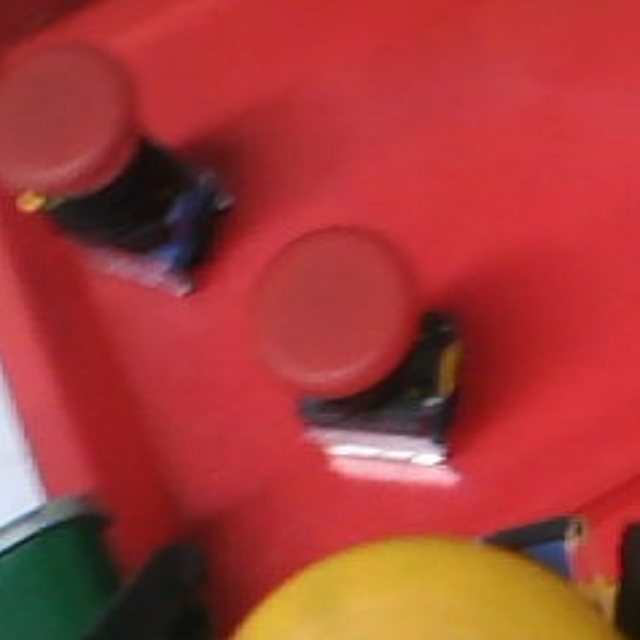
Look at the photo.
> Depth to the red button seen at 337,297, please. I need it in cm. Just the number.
28.2
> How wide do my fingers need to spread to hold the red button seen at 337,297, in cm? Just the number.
3.4
